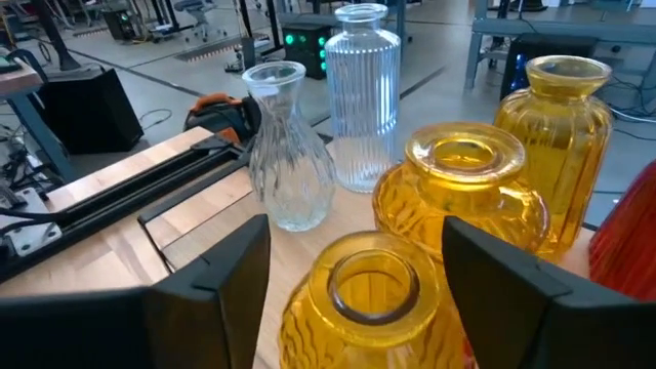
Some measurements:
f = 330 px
**Question:** Q: Based on the wrist camera image, which vertical direction must the end effector shift to point directly at the ribbed red vase at (622, 244)?
**Answer:** Nudge it down.

**Question:** How much do the fingers need to go left or right to get in line with the ribbed red vase at (622, 244)?
**Answer:** 14.3 cm to the right to line up with the ribbed red vase at (622, 244).

**Question:** Right or left: which way to slide the gripper toward the yellow vase at (456, 178)?
**Answer:** From what I can see, right.

